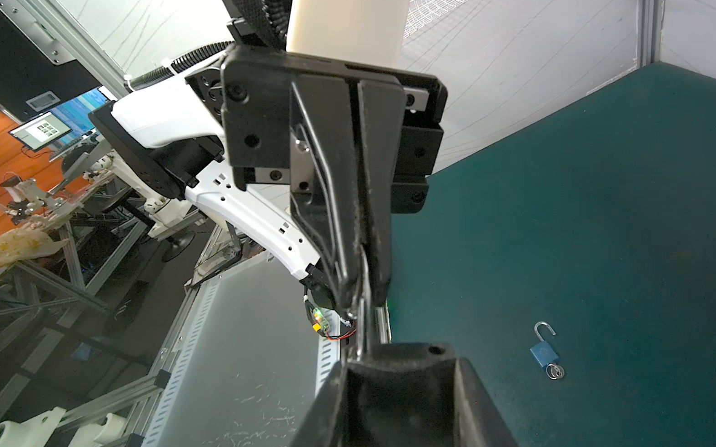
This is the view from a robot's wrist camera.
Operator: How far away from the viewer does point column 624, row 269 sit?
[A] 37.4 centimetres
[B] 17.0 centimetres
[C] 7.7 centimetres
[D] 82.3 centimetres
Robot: A
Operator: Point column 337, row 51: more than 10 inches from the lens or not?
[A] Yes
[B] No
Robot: B
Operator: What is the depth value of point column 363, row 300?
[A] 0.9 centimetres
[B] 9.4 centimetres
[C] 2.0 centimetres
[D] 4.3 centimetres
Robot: B
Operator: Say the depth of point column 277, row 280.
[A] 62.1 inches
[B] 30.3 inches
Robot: B
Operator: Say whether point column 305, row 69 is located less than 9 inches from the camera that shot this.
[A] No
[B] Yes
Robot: B
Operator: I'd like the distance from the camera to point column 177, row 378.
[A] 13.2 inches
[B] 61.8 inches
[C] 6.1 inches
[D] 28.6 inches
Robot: D
